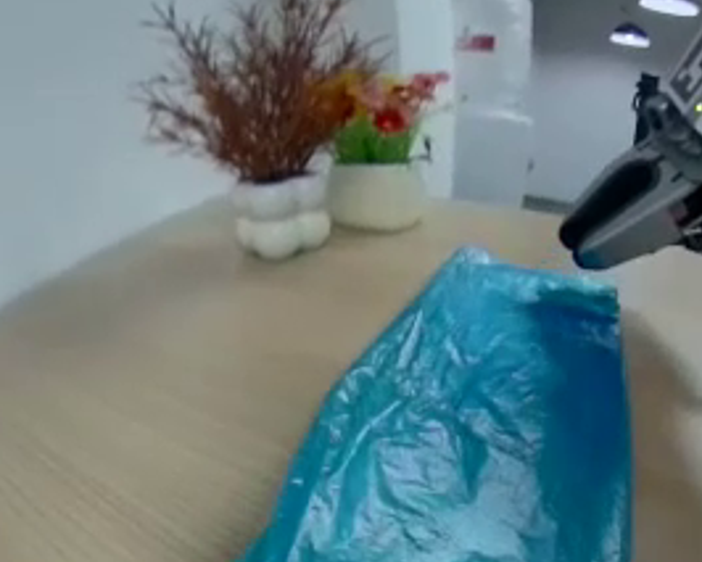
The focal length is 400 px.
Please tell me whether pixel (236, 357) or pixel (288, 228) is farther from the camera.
Pixel (288, 228).

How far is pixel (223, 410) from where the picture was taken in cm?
22.5 cm.

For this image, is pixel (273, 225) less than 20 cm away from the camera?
No.

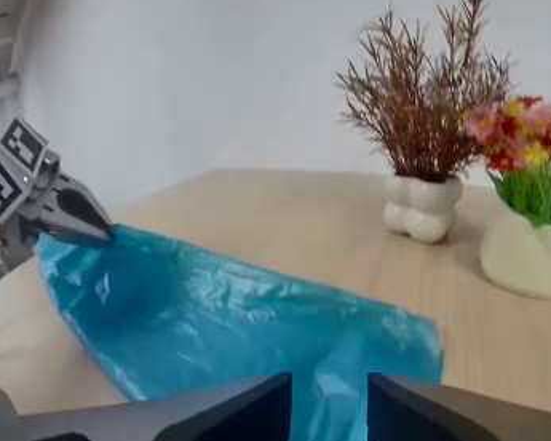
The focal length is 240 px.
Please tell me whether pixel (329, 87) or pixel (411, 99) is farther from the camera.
Pixel (329, 87).

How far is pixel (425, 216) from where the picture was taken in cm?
26.0 cm.

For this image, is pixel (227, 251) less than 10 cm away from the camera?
No.

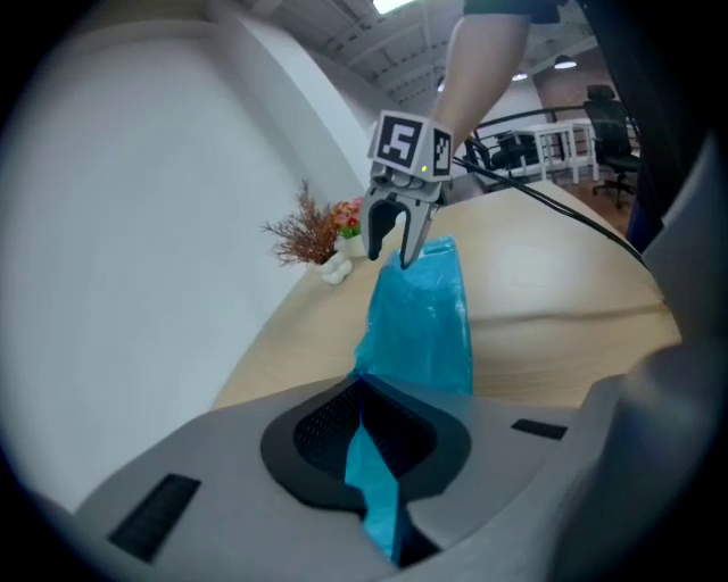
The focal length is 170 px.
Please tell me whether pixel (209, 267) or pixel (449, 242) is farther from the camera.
Pixel (209, 267).

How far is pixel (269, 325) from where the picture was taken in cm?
61.5 cm.

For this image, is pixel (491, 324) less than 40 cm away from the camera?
Yes.

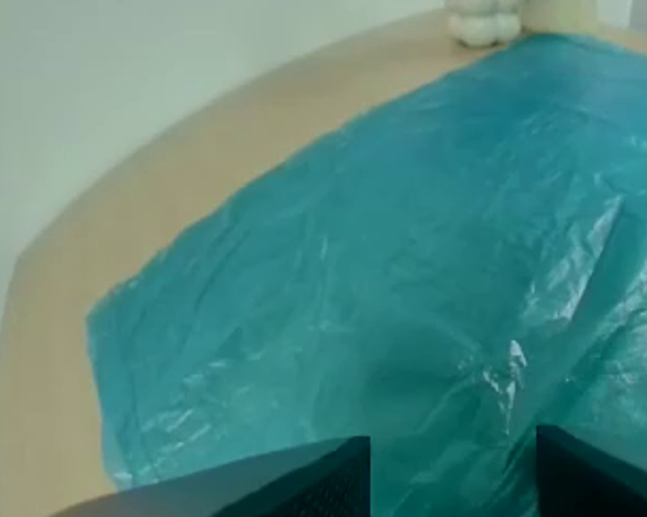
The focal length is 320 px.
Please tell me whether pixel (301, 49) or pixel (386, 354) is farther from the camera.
Pixel (301, 49).

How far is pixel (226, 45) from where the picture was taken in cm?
53.4 cm.

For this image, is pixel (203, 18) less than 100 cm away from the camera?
Yes.

